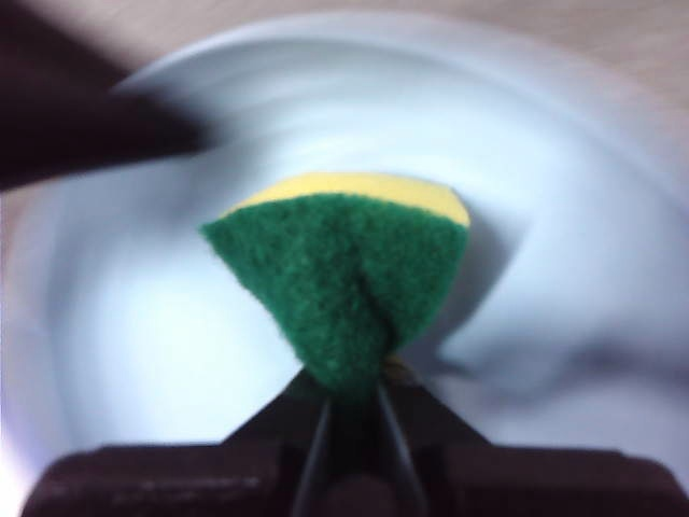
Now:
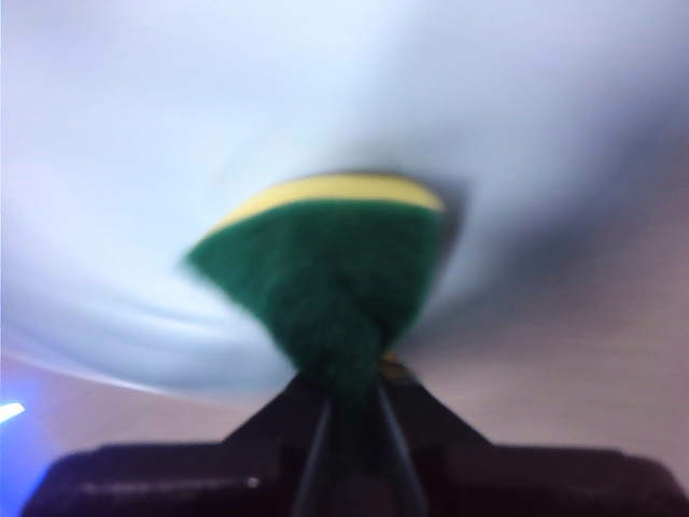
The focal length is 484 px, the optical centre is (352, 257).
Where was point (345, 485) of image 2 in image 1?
on the gripper
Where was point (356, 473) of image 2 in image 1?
on the gripper
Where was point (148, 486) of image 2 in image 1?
on the gripper
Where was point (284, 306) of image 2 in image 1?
moved
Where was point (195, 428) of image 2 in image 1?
out of view
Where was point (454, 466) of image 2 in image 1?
on the gripper
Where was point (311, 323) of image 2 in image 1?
moved
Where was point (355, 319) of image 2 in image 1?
moved
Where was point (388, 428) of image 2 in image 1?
on the gripper
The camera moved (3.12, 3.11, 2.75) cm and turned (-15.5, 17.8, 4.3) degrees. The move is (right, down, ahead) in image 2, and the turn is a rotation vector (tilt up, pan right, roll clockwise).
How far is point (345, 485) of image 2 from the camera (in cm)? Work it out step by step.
Same point in image 1: it moves with the camera, so can't triangulate
Estimated depth ~ 10.2 cm
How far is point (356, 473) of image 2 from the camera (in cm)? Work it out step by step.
Same point in image 1: it moves with the camera, so can't triangulate
Estimated depth ~ 11.4 cm
